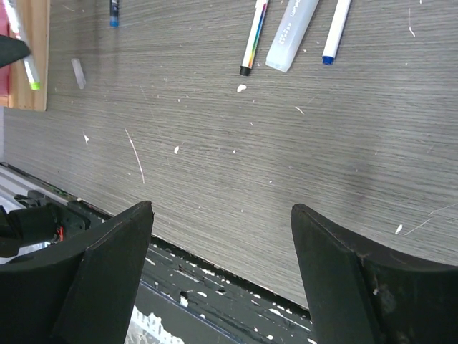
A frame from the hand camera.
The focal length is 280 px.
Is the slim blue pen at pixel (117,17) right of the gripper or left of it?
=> Left for the slim blue pen at pixel (117,17).
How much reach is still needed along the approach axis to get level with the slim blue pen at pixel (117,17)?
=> Estimated 314 millimetres.
